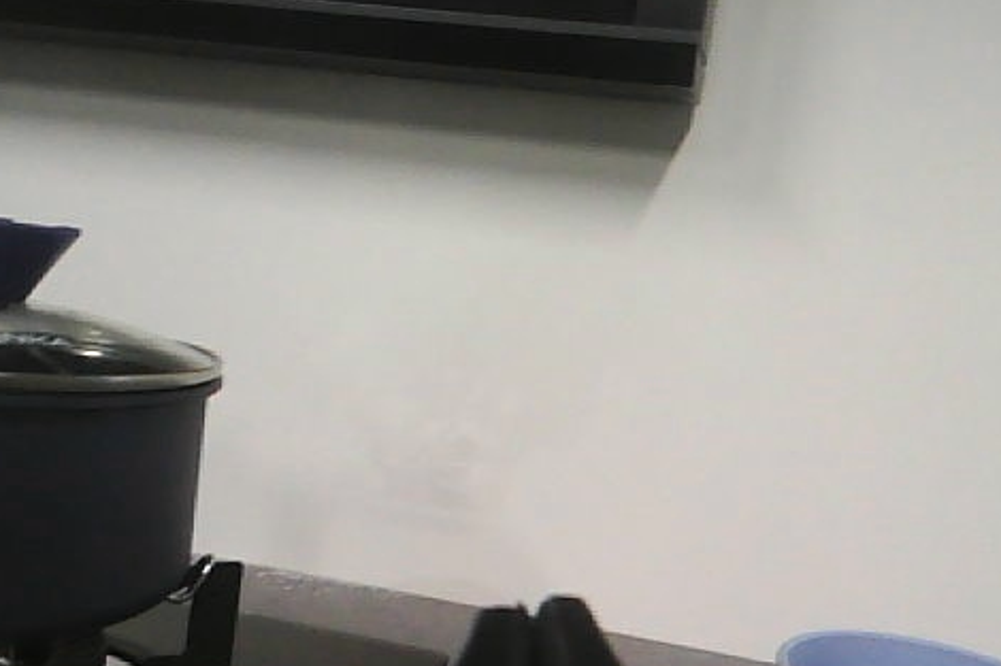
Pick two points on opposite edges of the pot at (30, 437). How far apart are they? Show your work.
Actual size ≈ 14.5 cm
Edge pixels: (37, 226), (37, 639)
Size in pixels = 639 − 226 = 413 px
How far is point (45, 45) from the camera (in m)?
0.646
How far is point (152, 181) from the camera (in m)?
0.641
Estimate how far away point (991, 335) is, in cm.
56.7
